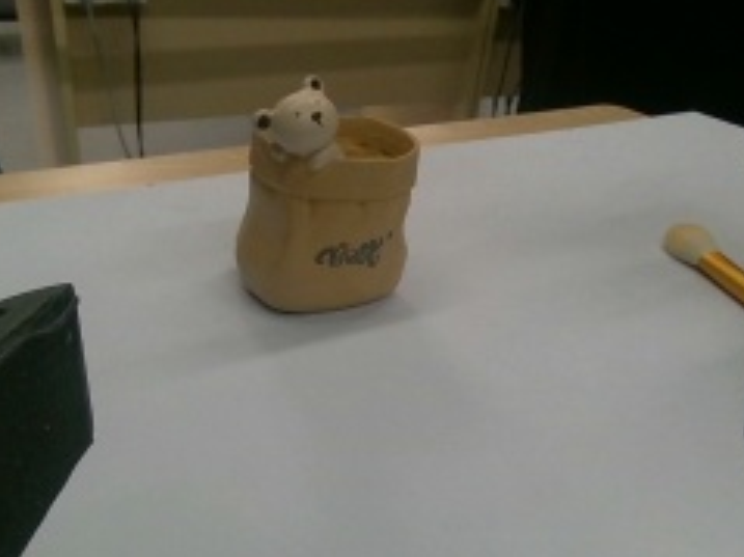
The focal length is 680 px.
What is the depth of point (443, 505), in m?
0.231
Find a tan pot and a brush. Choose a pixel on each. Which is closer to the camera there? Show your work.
Tan pot: pixel (322, 247), depth ≈ 30.2 cm
Brush: pixel (689, 244), depth ≈ 40.5 cm
Comparison: 30.2 < 40.5
Closer to the camera: tan pot
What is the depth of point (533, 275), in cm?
37.9
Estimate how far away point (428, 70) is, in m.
1.947
